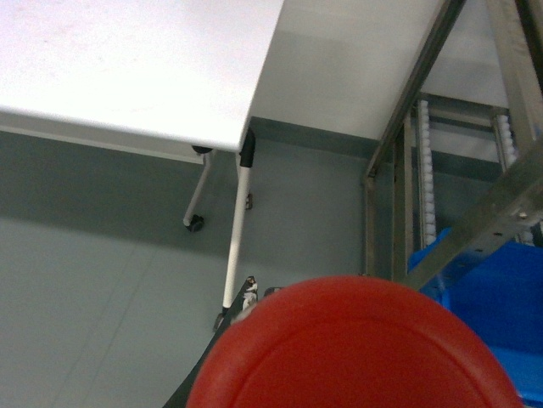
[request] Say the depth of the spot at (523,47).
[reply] About 55 centimetres
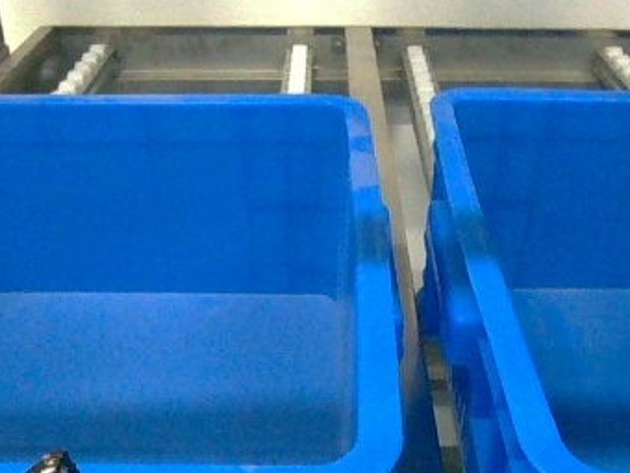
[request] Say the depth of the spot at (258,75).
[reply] About 112 centimetres
